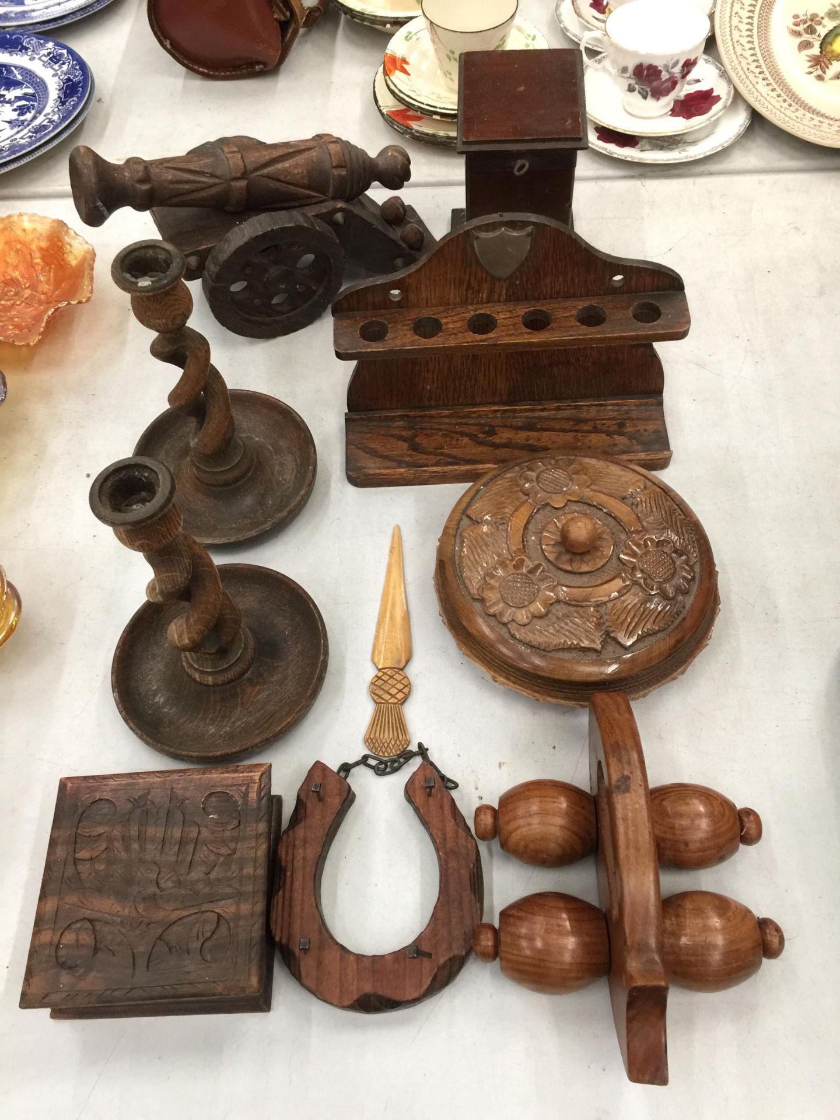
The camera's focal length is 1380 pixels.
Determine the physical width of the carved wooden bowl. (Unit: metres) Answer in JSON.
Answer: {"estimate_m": 0.199}
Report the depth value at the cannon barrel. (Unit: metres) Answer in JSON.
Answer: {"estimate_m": 1.073}
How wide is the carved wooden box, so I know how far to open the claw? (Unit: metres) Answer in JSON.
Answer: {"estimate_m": 0.169}
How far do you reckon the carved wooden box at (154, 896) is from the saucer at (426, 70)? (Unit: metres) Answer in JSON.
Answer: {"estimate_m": 0.801}
